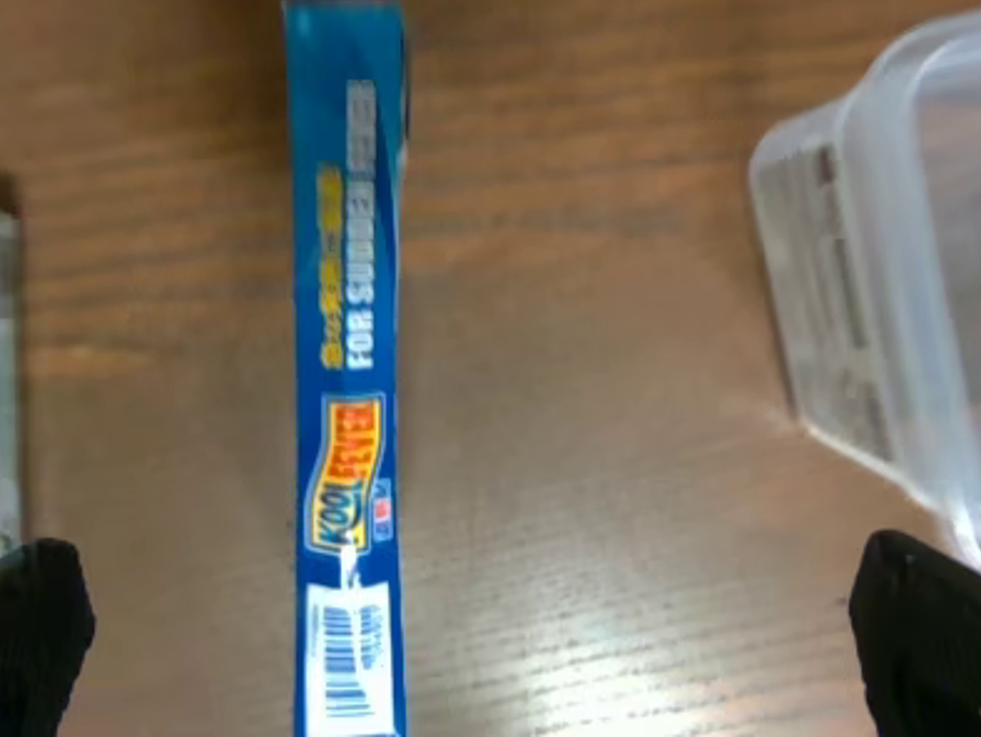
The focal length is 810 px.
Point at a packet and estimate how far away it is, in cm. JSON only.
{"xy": [342, 36], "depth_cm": 16.4}
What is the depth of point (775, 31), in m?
0.274
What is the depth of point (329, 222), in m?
0.163
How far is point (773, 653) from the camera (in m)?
0.281
